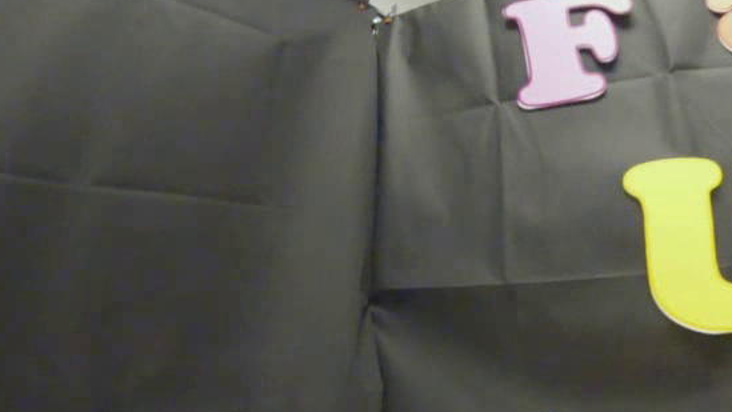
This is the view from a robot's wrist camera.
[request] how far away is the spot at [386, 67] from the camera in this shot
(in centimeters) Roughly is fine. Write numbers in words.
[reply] one hundred twelve centimetres
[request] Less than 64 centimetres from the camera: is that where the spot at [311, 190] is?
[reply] no
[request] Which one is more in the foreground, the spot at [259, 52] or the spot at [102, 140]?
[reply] the spot at [102, 140]
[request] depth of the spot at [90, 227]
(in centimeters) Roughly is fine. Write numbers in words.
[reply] fifty-three centimetres
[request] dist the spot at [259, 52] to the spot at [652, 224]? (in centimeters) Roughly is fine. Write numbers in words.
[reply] eighty-four centimetres
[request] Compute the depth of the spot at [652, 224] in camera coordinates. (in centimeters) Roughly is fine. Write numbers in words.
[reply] fifty-seven centimetres
